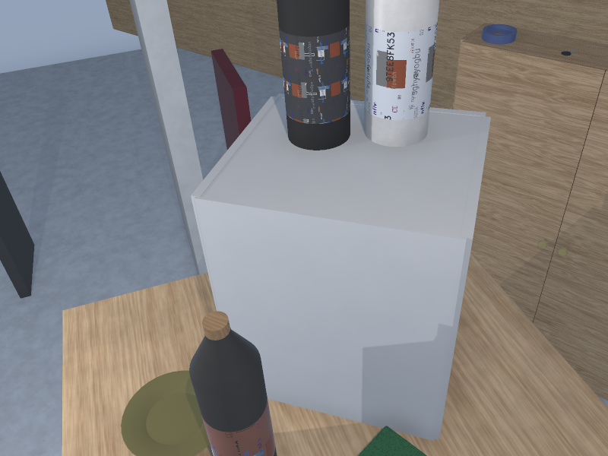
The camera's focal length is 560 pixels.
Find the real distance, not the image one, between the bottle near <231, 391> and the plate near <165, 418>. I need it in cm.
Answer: approx. 29.9 cm
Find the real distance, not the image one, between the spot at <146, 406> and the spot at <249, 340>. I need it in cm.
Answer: approx. 22.7 cm
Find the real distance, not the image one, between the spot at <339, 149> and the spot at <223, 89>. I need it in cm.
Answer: approx. 216.7 cm
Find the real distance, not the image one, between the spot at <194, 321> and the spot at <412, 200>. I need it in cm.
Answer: approx. 56.1 cm
